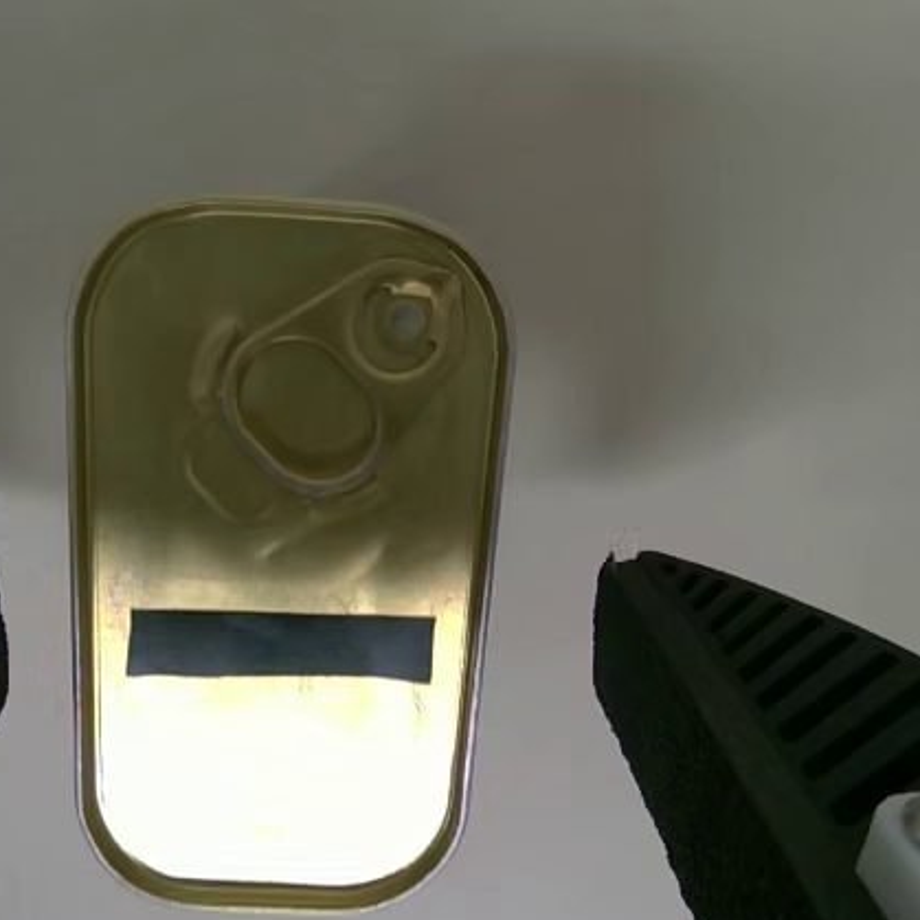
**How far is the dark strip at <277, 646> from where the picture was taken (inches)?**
4.8

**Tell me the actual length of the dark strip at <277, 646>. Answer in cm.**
4.3

